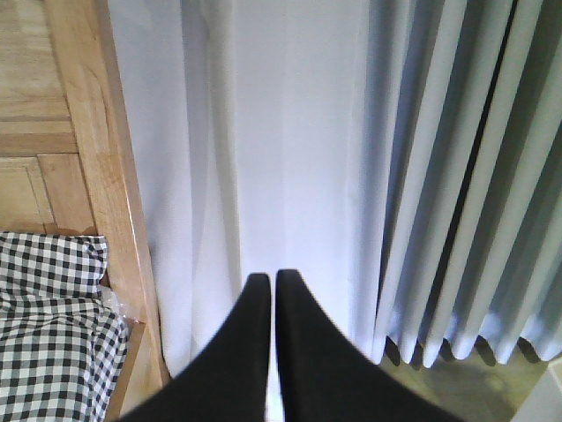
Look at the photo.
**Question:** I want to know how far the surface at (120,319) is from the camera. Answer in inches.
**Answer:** The surface at (120,319) has a depth from the camera of 29.4 inches.

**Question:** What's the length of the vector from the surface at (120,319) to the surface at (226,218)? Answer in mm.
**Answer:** The Euclidean distance from the surface at (120,319) to the surface at (226,218) measures 248 millimeters.

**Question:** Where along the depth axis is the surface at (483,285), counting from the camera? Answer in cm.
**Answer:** Along the camera's viewing axis, the surface at (483,285) is 111.7 centimeters out.

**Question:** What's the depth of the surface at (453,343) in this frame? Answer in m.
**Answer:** The distance between the lens and the surface at (453,343) is 1.263 meters.

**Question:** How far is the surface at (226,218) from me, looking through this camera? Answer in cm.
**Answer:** From where the picture was taken, the surface at (226,218) is about 80.8 centimeters away.

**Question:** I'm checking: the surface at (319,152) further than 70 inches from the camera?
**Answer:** no

